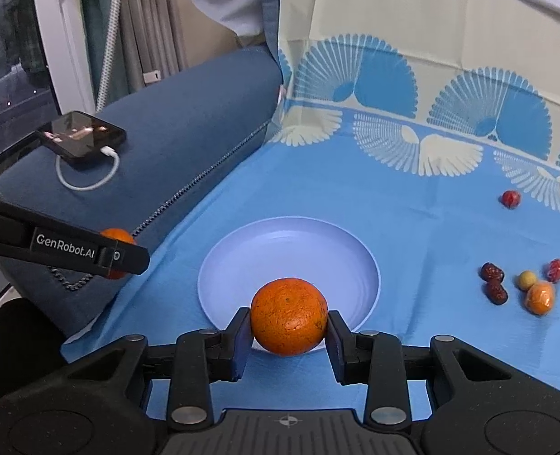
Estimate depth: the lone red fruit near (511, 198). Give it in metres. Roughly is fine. 0.45 m
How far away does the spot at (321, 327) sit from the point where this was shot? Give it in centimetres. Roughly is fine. 12 cm
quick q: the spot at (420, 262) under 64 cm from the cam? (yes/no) Yes
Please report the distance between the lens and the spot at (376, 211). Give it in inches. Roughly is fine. 19 in
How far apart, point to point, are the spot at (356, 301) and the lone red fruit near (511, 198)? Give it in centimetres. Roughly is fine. 33 cm
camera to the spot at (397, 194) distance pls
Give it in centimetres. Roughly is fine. 51 cm
